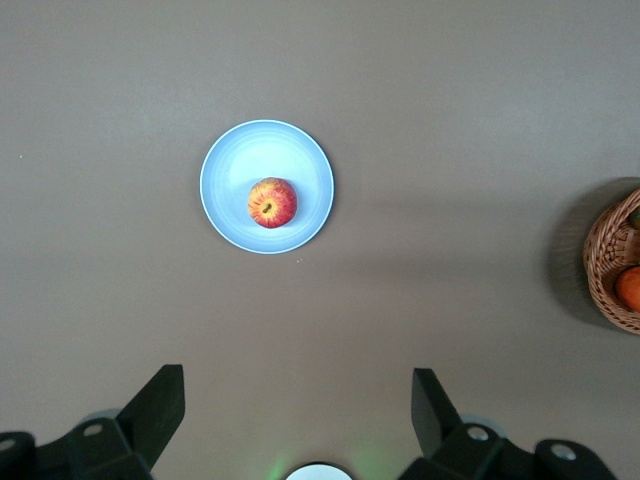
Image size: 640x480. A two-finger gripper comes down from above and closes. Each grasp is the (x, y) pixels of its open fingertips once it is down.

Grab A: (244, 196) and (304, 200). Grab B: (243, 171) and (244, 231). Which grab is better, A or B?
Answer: A

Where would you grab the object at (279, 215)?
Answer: [[252, 179], [294, 224]]

